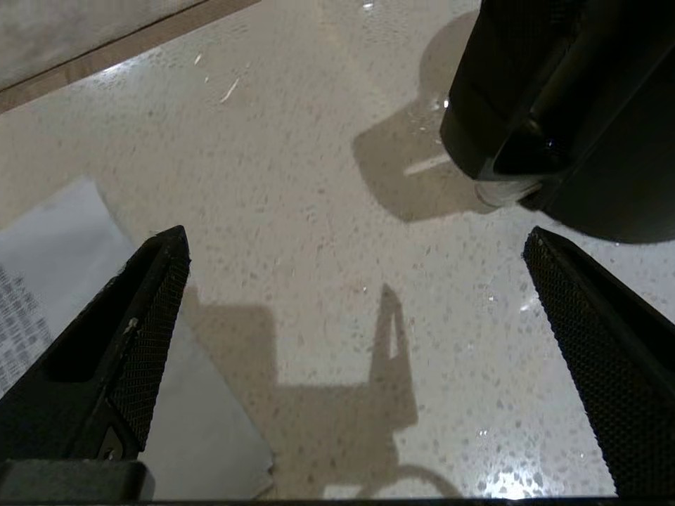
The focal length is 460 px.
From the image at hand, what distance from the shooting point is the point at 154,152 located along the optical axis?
280mm

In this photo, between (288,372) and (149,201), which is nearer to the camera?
(288,372)

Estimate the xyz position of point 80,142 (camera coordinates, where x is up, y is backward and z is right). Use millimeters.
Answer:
(72, -288, -168)

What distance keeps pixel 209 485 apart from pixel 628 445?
18.4cm

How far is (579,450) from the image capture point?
0.21m

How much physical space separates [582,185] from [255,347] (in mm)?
180

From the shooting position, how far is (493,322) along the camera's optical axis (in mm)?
231

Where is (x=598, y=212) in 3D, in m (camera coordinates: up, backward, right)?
(0.020, -0.232, 0.130)

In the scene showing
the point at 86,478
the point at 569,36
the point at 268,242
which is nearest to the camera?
the point at 86,478

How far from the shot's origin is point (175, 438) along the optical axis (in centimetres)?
21.5

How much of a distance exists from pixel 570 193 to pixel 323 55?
0.18 m

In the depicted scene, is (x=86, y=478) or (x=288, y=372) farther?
(x=288, y=372)

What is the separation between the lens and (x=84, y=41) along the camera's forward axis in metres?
1.49

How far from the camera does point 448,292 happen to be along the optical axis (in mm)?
237

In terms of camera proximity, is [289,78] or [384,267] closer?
[384,267]

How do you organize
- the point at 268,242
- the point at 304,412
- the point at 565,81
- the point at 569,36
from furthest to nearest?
the point at 268,242
the point at 304,412
the point at 565,81
the point at 569,36

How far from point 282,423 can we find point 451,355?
89mm

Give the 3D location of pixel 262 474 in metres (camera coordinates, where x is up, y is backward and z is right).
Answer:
(-0.103, -0.208, -0.035)

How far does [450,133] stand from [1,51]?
1.88 meters

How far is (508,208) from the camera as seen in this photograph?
253mm

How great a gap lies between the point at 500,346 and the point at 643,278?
0.08 meters

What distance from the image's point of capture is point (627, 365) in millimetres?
83

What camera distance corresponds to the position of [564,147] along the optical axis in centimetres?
20.9
